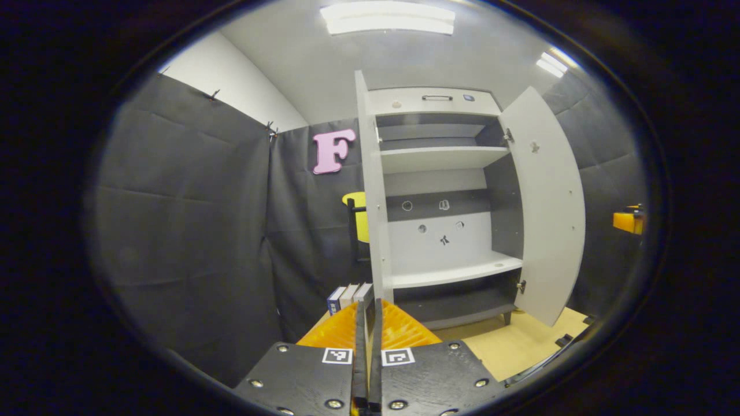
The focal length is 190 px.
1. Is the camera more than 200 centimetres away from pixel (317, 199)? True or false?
false
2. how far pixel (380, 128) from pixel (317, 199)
61.7 centimetres
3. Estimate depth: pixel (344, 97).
211.6 centimetres
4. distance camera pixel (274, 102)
162.0 centimetres
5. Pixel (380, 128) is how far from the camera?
68.3 centimetres
